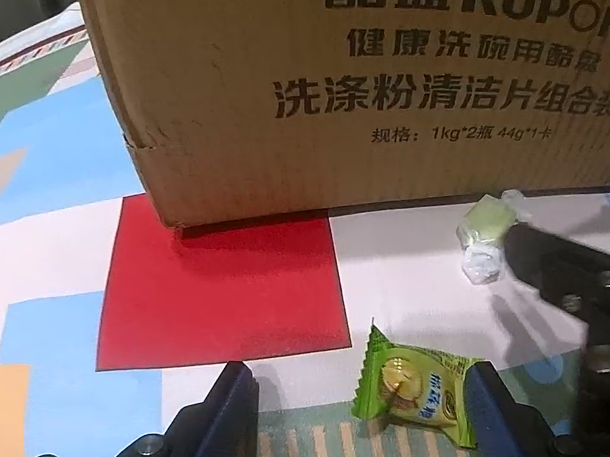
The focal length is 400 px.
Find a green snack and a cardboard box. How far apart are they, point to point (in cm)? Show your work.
Green snack: at (414, 384), depth ≈ 10.8 cm
Cardboard box: at (343, 16), depth ≈ 9.0 cm
Offset in the image plane ≈ 10.2 cm
Depth offset = 10.8 − 9.0 = 1.8 cm
Total distance = √(offset in the image plane² + depth offset²) = √(10.2² + 1.8²) = 10.4 cm
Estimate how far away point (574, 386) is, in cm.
12.4
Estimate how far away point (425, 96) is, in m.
0.117
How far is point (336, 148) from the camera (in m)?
0.129
